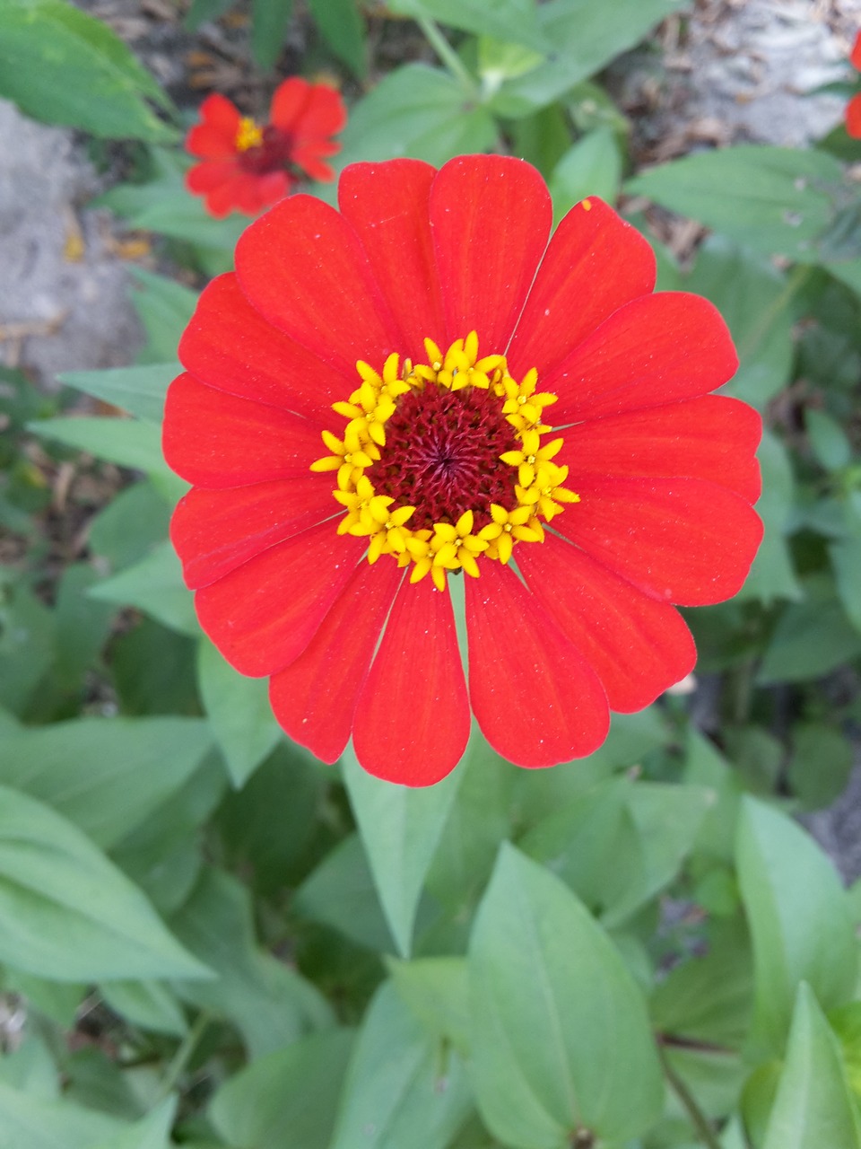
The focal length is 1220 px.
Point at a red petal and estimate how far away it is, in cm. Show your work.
Pixel: (666, 536)
Opposite edges: (560, 515), (753, 554)
Span in the image = √((753 − 560)² + (554 − 515)²) = 197 px
Real span ≈ 2.2 cm
Depth = focal length × real span / span in the image = 1220 × 2.2 / 197 = 13.6 cm
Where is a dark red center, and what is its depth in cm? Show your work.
Pixel: (447, 456)
Opposite edges: (408, 524), (495, 395)
Span in the image = √((495 − 408)² + (524 − 395)²) = 156 px
Real span ≈ 1.9 cm
Depth = focal length × real span / span in the image = 1220 × 1.9 / 156 = 14.9 cm
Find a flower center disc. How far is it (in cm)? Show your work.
Pixel: (445, 462)
Opposite edges: (316, 460), (566, 474)
Span in the image = √((566 − 316)² + (474 − 460)²) = 250 px
Real span ≈ 2.9 cm
Depth = focal length × real span / span in the image = 1220 × 2.9 / 250 = 14.2 cm
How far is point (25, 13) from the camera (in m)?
0.146
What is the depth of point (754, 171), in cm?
21.2
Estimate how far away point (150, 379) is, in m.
0.152
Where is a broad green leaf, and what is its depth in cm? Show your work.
Pixel: (750, 194)
Opposite edges: (630, 180), (832, 206)
Span in the image = √((832 − 630)² + (206 − 180)²) = 204 px
Real span ≈ 3.5 cm
Depth = focal length × real span / span in the image = 1220 × 3.5 / 204 = 20.9 cm
